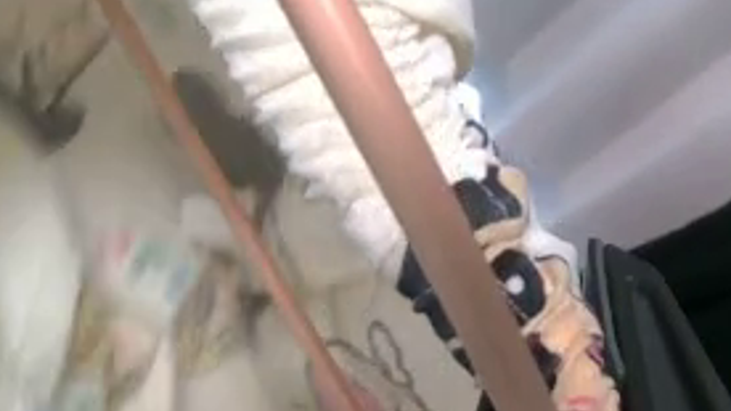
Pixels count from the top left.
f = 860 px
1. Give me the depth of the spot at 613,213.
(a) 177 cm (b) 90 cm (c) 126 cm
(c) 126 cm
2. Give the range difference of the spot at 573,194 relative to the spot at 687,38.
(a) 25 cm (b) 46 cm
(a) 25 cm
3. Based on this photo, what's the distance between the spot at 573,194 and the spot at 613,213?
(a) 14 cm (b) 9 cm
(b) 9 cm
4. how far between the spot at 719,123 and the spot at 711,43
(a) 10 cm (b) 22 cm
(a) 10 cm
5. Which sits closer to the camera, the spot at 711,43 or the spot at 581,115, in this frame?
(a) the spot at 711,43 (b) the spot at 581,115
(a) the spot at 711,43
6. Distance of the spot at 594,57 from the lens?
(a) 124 cm (b) 58 cm
(a) 124 cm
7. Tell me the distance between the camera and the spot at 719,123.
(a) 31 cm (b) 58 cm (c) 107 cm (d) 198 cm
(c) 107 cm
